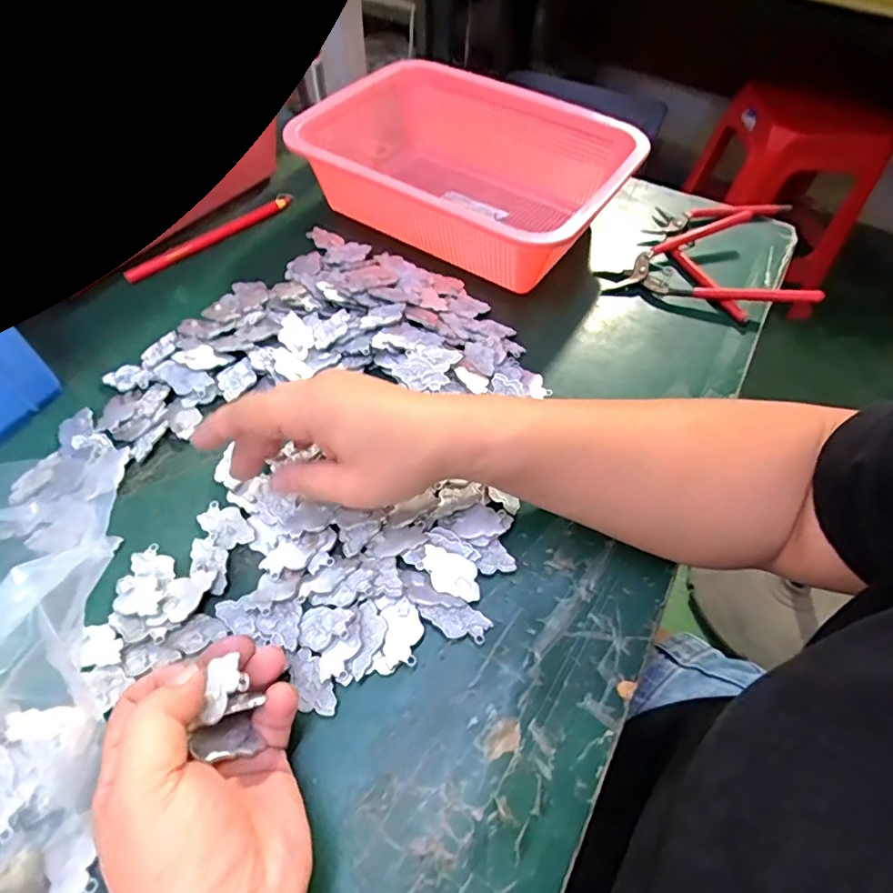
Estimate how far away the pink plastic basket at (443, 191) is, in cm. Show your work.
Opposite edges: (309, 108), (585, 233)
True size across the line of sight: about 27.0 cm
Size in pixels = sqrt((585 - 309)^2 + (233 - 108)^2) = 303 px
Focal length: about 520 px
Depth = focal length * true size / size in pixels = 520 * 27.0 / 303 = 46.3 cm
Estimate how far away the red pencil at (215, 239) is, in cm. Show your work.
Opposite edges: (125, 280), (292, 197)
True size across the line of sight: about 16.5 cm
Size in pixels = sqrt((292 - 125)^2 + (280 - 197)^2) = 186 px
Depth = focal length * true size / size in pixels = 520 * 16.5 / 186 = 46.1 cm
